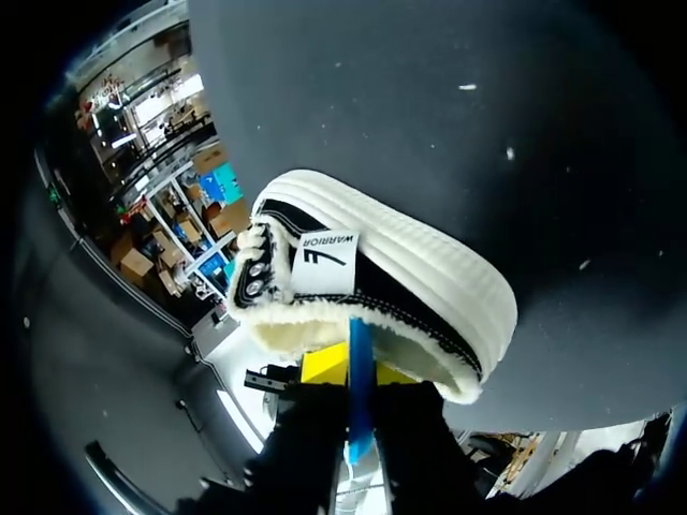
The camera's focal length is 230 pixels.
The camera is separated from pixel 273,247 by 144 millimeters.
Looking through the camera, pixel 450,254 is about 104 millimeters away.
Pixel 281,149 lies at roughly 182 millimeters from the camera.
Of pixel 363,179 and pixel 181,399, the camera is closer to pixel 363,179.
The distance between the lens and pixel 508,338 is 94 millimeters.
Pixel 181,192 appears at a camera distance of 1805 millimeters.
